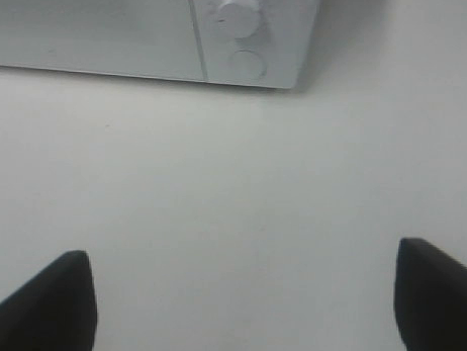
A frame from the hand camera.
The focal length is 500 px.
Query: How does the arm need to move the fingertips, in the gripper frame, to reach the round button near column 240, row 10? (Unit: mm)
Result: Right: 11 millimeters, up: 30 millimeters, forward: 325 millimeters
